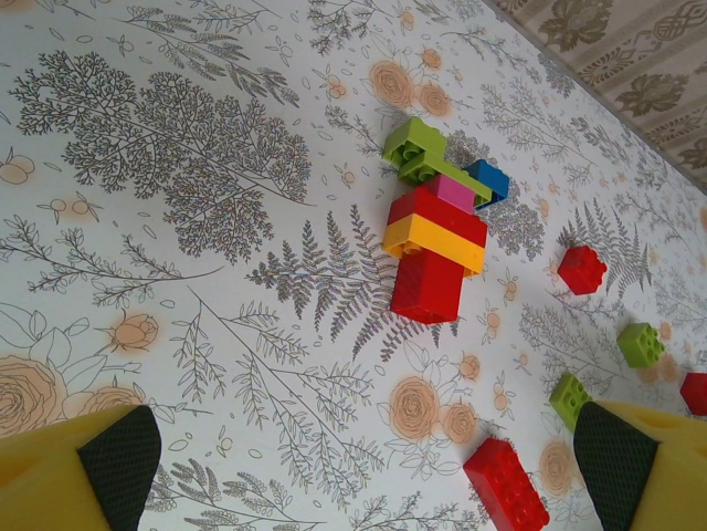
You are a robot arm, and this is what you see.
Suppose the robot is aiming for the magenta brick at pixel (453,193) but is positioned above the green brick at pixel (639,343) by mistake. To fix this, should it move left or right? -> left
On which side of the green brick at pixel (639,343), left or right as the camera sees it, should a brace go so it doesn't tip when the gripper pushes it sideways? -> right
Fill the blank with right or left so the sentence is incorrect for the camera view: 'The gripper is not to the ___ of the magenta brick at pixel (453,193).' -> left
